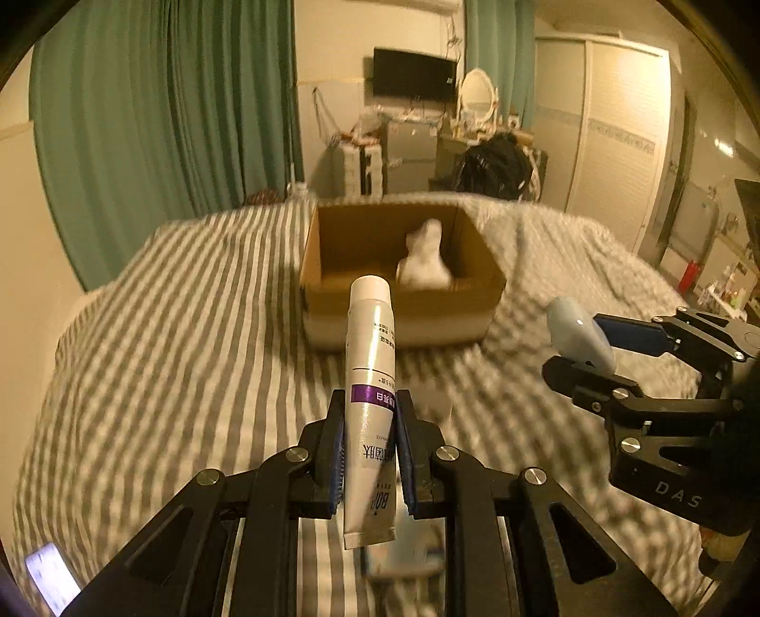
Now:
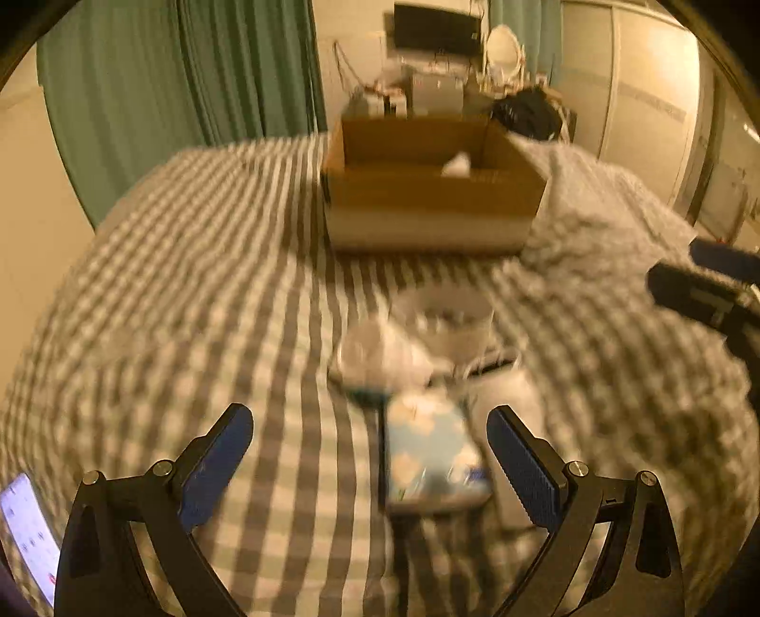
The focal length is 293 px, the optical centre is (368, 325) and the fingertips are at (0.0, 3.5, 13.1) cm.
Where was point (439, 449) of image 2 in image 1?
[404, 534]
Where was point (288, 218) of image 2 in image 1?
[269, 309]
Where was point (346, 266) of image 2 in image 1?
[323, 361]
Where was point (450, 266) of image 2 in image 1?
[417, 362]
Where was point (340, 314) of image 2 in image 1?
[321, 413]
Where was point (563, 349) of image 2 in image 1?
[509, 448]
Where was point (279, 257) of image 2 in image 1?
[265, 360]
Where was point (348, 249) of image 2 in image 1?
[326, 347]
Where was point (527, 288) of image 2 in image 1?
[485, 383]
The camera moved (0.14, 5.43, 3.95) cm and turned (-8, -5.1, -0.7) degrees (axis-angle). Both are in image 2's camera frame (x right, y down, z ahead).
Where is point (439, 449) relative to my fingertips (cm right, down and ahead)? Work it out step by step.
In image 1: (404, 534)
Lens distortion: too large to triangulate
Depth ≈ 13.5 cm
Right of the camera ≈ 3.6 cm
Down from the camera ≈ 6.2 cm
Offset = (right, down, depth) − fingertips = (3.6, 6.2, 13.5) − (0.0, 3.5, 13.1) = (3.6, 2.7, 0.4) cm
Between the fingers? no
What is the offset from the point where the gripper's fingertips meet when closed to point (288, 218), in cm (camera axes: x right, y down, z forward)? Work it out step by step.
In image 1: (269, 309)
Lens distortion: too large to triangulate
Depth ≈ 32.3 cm
Right of the camera ≈ -9.5 cm
Down from the camera ≈ -12.8 cm
Offset = (right, down, depth) − fingertips = (-9.5, -12.8, 32.3) − (0.0, 3.5, 13.1) = (-9.5, -16.3, 19.2) cm
Between the fingers? no
